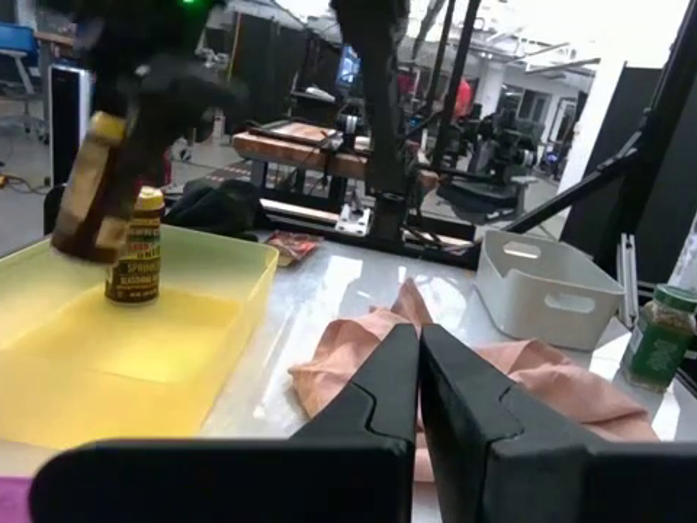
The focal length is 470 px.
Q: how far between the surface at <77, 196> and the surface at <671, 234>
Round it.
A: About 3.6 metres.
Q: Seen from the camera, which is farther off, the surface at <555, 166> or the surface at <671, 234>?
A: The surface at <555, 166>.
Q: the depth at the surface at <23, 67>? Round it.
A: About 4.2 metres.
Q: how much behind the surface at <77, 196> is the surface at <288, 141>
Round it.
A: About 1.6 metres.
Q: Between the surface at <26, 326> and the surface at <6, 397>, what's closest to the camera?
A: The surface at <6, 397>.
Q: Q: distance between the surface at <288, 141> and the surface at <23, 67>? Round it.
A: About 3.6 metres.
